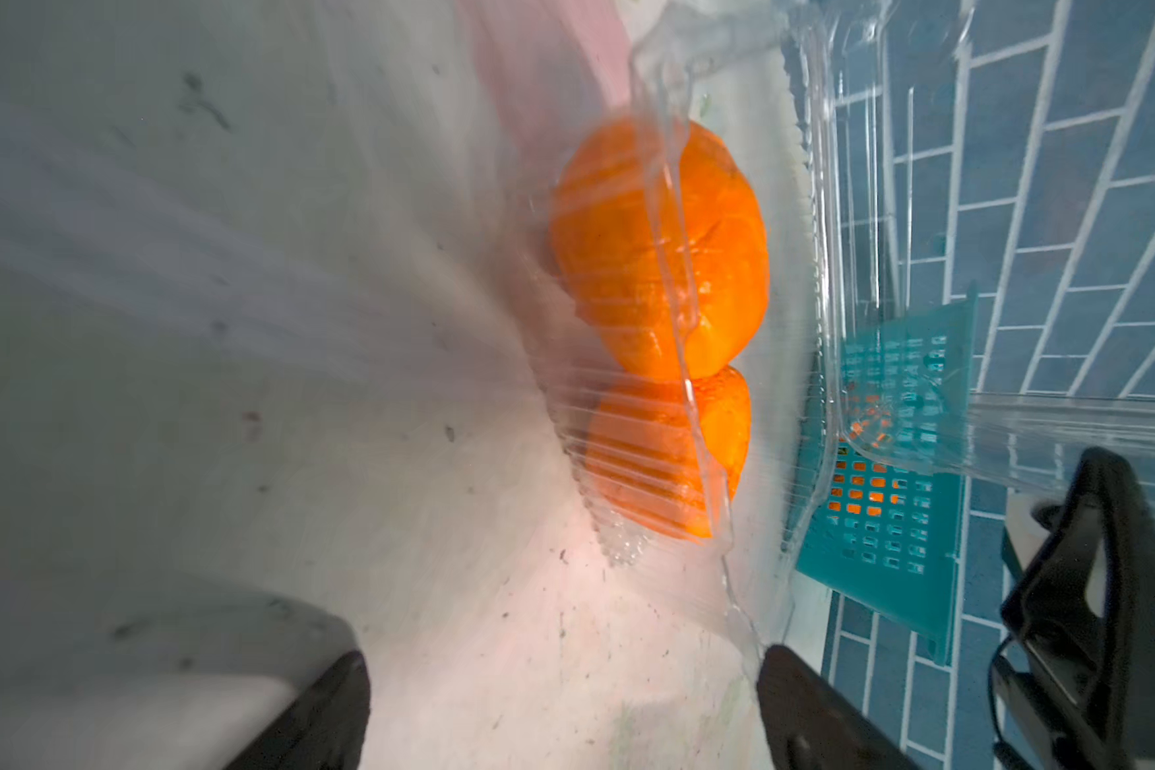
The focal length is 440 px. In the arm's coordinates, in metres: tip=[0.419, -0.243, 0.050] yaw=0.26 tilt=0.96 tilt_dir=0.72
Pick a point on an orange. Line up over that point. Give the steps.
Orange: at (731, 246)
Spot straight below the gripper: (464, 600)
Gap right in the image ≈ 0.035 m
Gap up in the image ≈ 0.083 m
Image right, in the arm's axes = (cos(yaw), sin(yaw)) = (cos(0.26), sin(0.26)) = (0.966, 0.257)
Image up, in the arm's axes = (-sin(yaw), cos(yaw)) = (-0.257, 0.966)
Move = gap right × image right + gap up × image up = 0.035 × (0.966, 0.257) + 0.083 × (-0.257, 0.966) = (0.012, 0.089) m
New position = tip + move = (0.419, -0.243) + (0.012, 0.089) = (0.431, -0.154) m
Distance to move = √(0.012² + 0.089²) = 0.090 m
Lined up to begin with (within 0.02 m)? 0.090 ≥ 0.02, so no
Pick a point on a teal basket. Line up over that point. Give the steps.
Teal basket: at (880, 548)
Spot straight below the gripper: (464, 600)
Gap right in the image ≈ 0.309 m
Gap up in the image ≈ -0.069 m (as if seen from straight overhead; perspective puts the point's pixel above the landing spot)
Image right, in the arm's axes = (cos(yaw), sin(yaw)) = (cos(0.26), sin(0.26)) = (0.966, 0.257)
Image up, in the arm's axes = (-sin(yaw), cos(yaw)) = (-0.257, 0.966)
Move = gap right × image right + gap up × image up = 0.309 × (0.966, 0.257) + (-0.069) × (-0.257, 0.966) = (0.316, 0.013) m
New position = tip + move = (0.419, -0.243) + (0.316, 0.013) = (0.735, -0.230) m
Distance to move = √(0.316² + 0.013²) = 0.316 m
Lined up to begin with (within 0.02 m)? 0.316 ≥ 0.02, so no
